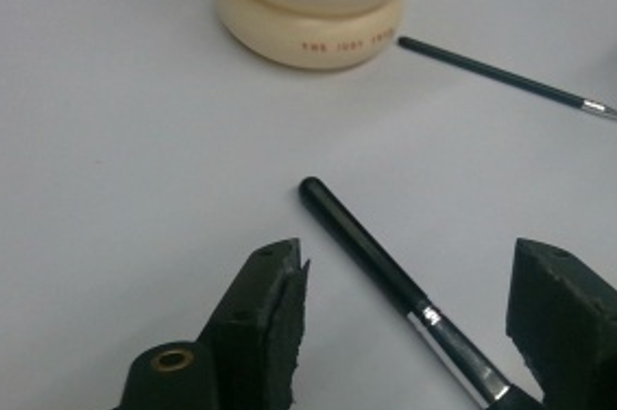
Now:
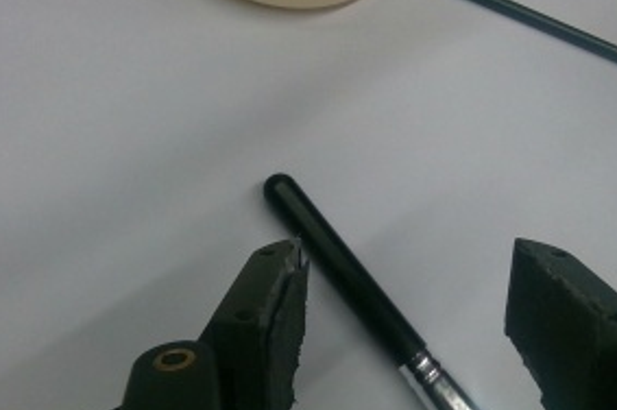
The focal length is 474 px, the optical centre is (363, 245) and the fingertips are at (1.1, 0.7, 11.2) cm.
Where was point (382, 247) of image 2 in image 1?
[395, 236]
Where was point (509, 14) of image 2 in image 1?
[481, 72]
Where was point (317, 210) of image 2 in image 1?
[342, 205]
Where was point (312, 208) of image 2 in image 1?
[339, 203]
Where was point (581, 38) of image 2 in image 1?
[538, 88]
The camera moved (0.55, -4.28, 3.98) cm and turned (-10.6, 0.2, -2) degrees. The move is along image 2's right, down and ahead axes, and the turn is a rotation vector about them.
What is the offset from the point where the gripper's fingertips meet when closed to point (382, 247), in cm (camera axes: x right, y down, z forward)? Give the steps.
In image 1: (395, 236)
Lens distortion: small
Without the rotation = (395, 236) rotated by (10.6, -0.2, 2) degrees = (396, 148)
Shift in y = 148 - 247 = -99 px
Pixels from centre = 148 - 245 = -97 px
Depth = (focal length × move down - pixels from centre × move ahead) / shift = (474 × (-4.28) - (-97) × 3.98) / (-99) = (-2028.72 - (-386.06)) / (-99) = -1642.66 / (-99) = 16.6 cm
Right of the camera = (x - centre x) × depth / focal length = (382 - 363) × 16.6 / 474 = 0.7 cm
Down from the camera = (y - centre y) × depth / focal length = (247 - 245) × 16.6 / 474 = 0.1 cm
Offset = (right, down, depth) - fingertips = (0.7, 0.1, 16.6) - (1.1, 0.7, 11.2) = (-0.4, -0.6, 5.4) cm
Between the fingers? no
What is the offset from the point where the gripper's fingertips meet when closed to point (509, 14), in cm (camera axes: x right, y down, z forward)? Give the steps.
In image 1: (481, 72)
Lens distortion: small
Without the rotation = (481, 72) rotated by (10.6, -0.2, 2) degrees = (498, -31)
Shift in y = -31 - 14 = -45 px
Pixels from centre = -31 - 245 = -276 px
Depth = (focal length × move down - pixels from centre × move ahead) / shift = (474 × (-4.28) - (-276) × 3.98) / (-45) = (-2028.72 - (-1098.48)) / (-45) = -930.24 / (-45) = 20.7 cm
Right of the camera = (x - centre x) × depth / focal length = (509 - 363) × 20.7 / 474 = 6.4 cm
Down from the camera = (y - centre y) × depth / focal length = (14 - 245) × 20.7 / 474 = -10.1 cm
Offset = (right, down, depth) - fingertips = (6.4, -10.1, 20.7) - (1.1, 0.7, 11.2) = (5.3, -10.8, 9.5) cm
Between the fingers? no
